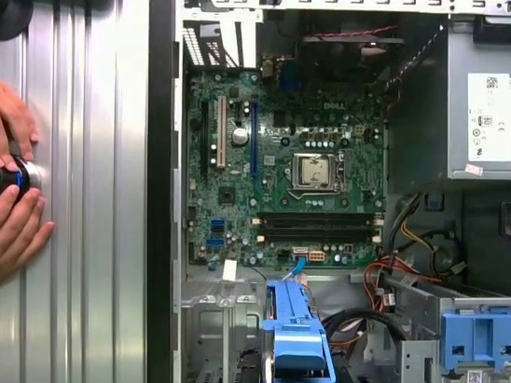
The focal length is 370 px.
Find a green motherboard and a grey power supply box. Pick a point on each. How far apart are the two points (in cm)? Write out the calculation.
Green motherboard: at (296, 178), depth ~ 45.2 cm
Grey power supply box: at (476, 102), depth ~ 32.2 cm
Offset across the image ~ 15.8 cm
Depth offset = 45.2 - 32.2 = 13.0 cm
Total distance = sqrt(offset across the image**2 + depth offset**2) = sqrt(15.8**2 + 13.0**2) = 20.5 cm
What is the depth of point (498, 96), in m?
0.32
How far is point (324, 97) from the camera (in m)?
0.46
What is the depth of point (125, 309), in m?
0.47
